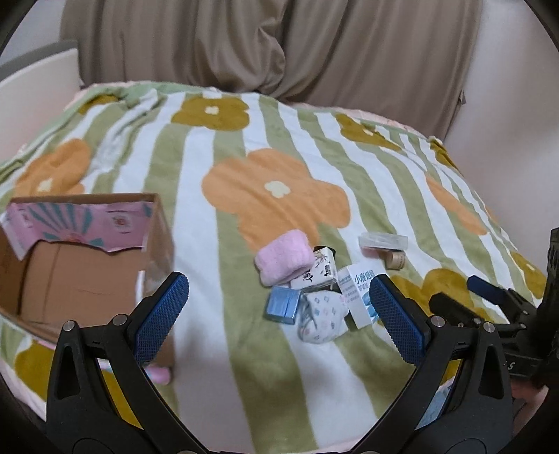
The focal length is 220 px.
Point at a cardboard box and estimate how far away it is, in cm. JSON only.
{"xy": [123, 275], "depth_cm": 22.0}
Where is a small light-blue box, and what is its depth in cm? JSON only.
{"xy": [282, 306], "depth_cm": 23.4}
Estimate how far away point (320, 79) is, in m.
0.865
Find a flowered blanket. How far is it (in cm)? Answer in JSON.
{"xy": [241, 170], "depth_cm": 41.6}
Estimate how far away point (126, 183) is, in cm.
33.6
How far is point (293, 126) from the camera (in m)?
0.639
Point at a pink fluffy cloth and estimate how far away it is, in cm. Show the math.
Position in the image: (282, 261)
Opposite edges: (273, 240), (294, 277)
Span in pixels = sqrt((294 - 273)^2 + (277 - 240)^2) = 43 px
Actual span: about 5.4 cm
Depth = focal length * actual span / span in pixels = 220 * 5.4 / 43 = 27.6 cm
